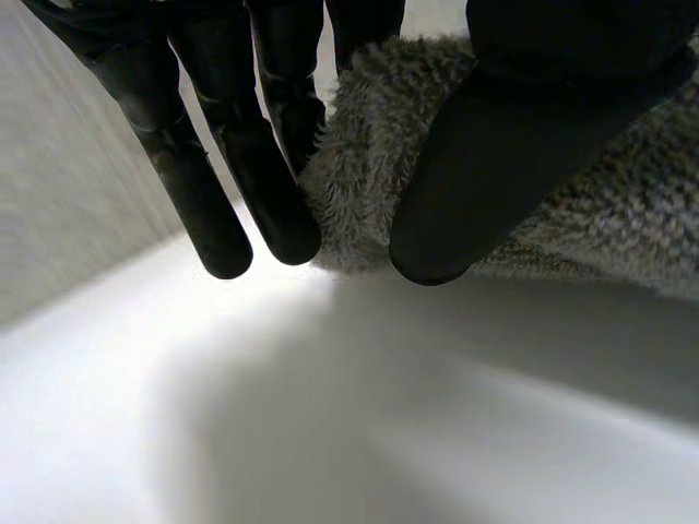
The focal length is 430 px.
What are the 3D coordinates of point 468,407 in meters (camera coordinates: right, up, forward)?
(0.068, -0.083, 0.249)

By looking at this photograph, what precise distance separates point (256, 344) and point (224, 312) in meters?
0.060

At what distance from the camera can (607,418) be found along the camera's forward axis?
0.221m

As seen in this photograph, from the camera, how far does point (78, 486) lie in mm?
263

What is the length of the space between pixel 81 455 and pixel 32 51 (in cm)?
38.8

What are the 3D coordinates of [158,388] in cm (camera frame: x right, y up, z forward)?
(-14.4, -9.2, 32.0)

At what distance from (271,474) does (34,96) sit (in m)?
0.433

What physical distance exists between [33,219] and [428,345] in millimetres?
413

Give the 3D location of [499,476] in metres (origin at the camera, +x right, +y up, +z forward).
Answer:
(0.074, -0.105, 0.212)

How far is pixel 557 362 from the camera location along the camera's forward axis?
257mm

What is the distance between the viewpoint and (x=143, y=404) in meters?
0.309

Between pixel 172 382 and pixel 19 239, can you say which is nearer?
pixel 172 382

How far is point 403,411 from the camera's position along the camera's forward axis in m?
0.259

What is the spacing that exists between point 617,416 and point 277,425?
0.632ft

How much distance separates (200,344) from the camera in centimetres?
35.2

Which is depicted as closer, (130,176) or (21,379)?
(21,379)

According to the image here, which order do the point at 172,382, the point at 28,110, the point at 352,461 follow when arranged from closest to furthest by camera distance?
the point at 352,461 < the point at 172,382 < the point at 28,110

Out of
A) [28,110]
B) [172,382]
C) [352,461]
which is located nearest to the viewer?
[352,461]

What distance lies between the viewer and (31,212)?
0.430 meters

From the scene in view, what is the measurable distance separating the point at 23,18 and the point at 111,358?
1.126 feet

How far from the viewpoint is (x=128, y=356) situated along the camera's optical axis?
357 millimetres

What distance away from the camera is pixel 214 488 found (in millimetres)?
243

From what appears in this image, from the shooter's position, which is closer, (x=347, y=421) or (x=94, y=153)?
(x=347, y=421)
